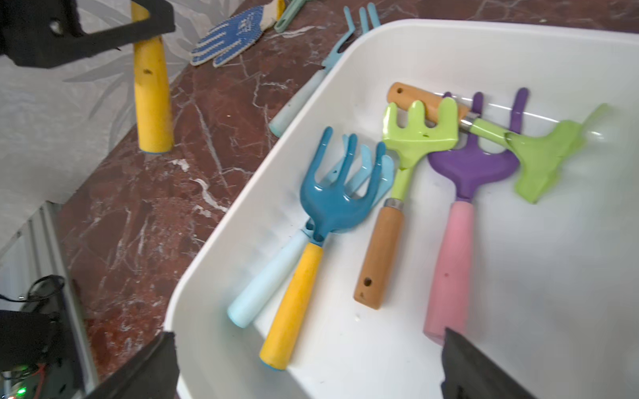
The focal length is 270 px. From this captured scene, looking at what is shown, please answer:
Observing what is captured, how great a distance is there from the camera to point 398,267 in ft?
0.78

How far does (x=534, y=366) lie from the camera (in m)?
0.18

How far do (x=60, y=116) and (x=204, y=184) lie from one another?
15.24 inches

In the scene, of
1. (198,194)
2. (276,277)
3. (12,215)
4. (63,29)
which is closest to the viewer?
(63,29)

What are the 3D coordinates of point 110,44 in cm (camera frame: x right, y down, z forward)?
(-13.0, -9.0, 15.7)

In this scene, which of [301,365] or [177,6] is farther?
[177,6]

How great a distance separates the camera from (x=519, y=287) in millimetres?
203

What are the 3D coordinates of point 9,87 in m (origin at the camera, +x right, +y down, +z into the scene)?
(-0.539, -0.182, 0.431)

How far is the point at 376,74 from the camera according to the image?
28.9 centimetres

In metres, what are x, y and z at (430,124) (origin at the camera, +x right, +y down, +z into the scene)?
(0.109, -0.070, 0.269)

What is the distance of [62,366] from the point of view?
0.32 m

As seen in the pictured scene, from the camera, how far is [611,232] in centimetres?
19.4

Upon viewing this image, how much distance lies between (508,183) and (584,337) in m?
0.11

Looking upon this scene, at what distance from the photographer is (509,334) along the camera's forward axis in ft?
0.64

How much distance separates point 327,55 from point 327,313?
1.082 feet

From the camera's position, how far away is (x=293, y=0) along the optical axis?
48.1cm

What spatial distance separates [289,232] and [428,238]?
136 mm

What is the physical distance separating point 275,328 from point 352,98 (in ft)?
0.73

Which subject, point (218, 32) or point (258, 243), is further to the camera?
point (218, 32)

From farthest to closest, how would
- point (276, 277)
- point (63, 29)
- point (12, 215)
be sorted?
1. point (12, 215)
2. point (276, 277)
3. point (63, 29)

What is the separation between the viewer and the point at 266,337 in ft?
0.75

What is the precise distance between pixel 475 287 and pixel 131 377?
0.723 ft

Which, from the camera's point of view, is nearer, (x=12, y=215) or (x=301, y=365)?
(x=301, y=365)
